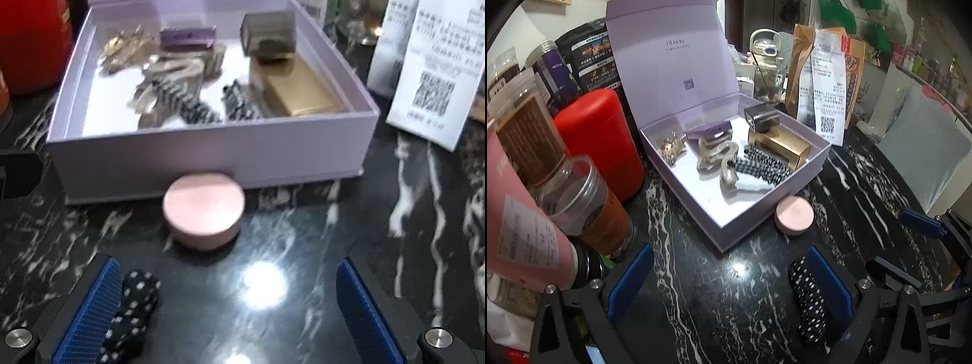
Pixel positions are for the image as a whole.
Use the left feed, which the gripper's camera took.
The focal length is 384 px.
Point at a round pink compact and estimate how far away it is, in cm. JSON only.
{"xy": [204, 208], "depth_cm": 23.1}
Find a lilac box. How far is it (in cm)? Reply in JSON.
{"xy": [213, 155], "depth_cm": 24.6}
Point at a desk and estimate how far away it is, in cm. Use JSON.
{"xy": [455, 262], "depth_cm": 22.7}
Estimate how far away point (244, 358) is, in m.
0.185
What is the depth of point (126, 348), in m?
0.179
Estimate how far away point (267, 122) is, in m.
0.236
